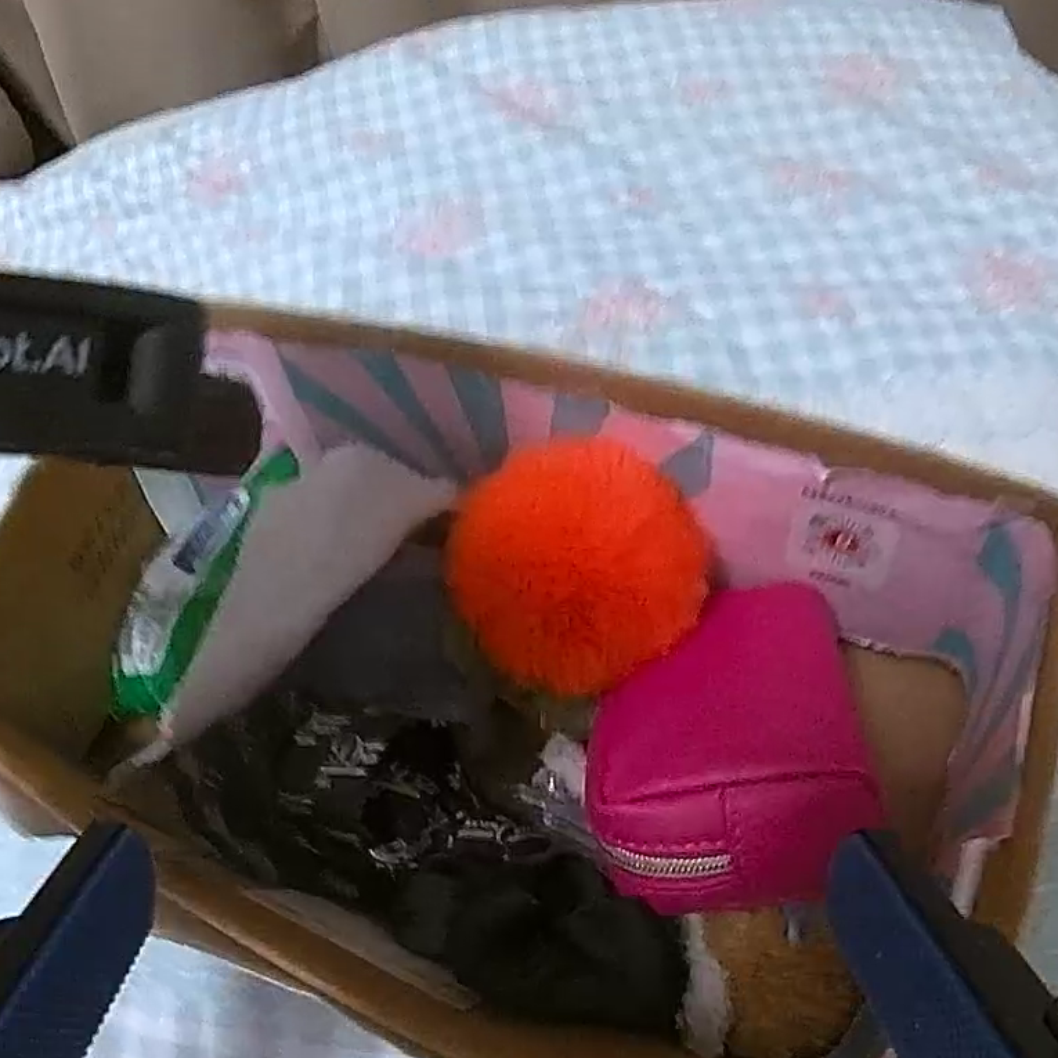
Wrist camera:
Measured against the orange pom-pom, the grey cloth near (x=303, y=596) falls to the left in the image.
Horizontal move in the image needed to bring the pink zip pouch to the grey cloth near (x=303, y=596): left.
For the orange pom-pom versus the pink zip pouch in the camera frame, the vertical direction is up.
